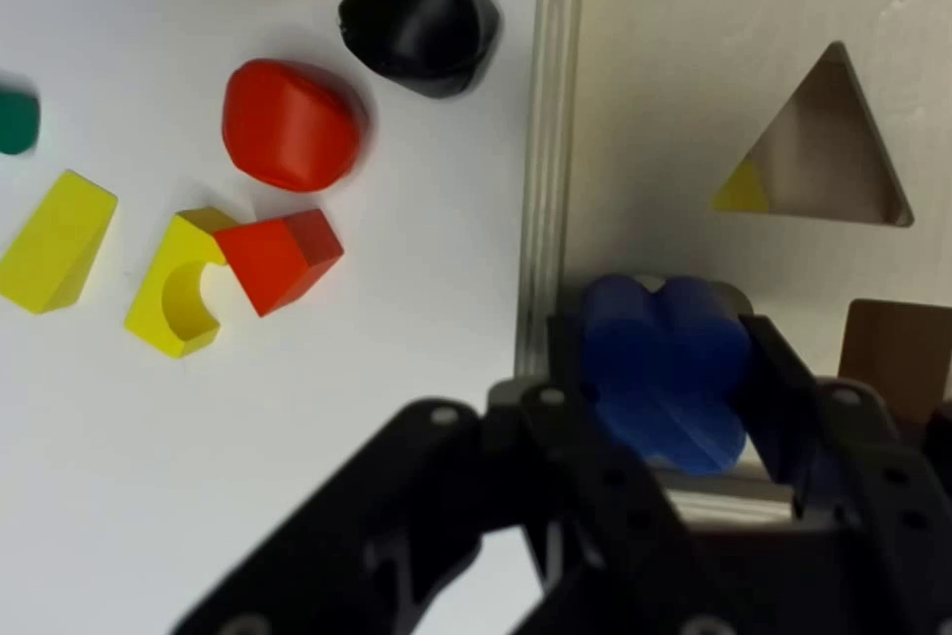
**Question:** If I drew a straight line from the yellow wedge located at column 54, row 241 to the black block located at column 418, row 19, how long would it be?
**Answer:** about 211 mm

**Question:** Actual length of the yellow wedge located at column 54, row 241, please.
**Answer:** about 65 mm

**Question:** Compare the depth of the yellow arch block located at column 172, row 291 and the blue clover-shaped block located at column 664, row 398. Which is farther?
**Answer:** the yellow arch block

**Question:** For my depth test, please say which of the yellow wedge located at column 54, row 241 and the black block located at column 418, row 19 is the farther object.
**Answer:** the yellow wedge

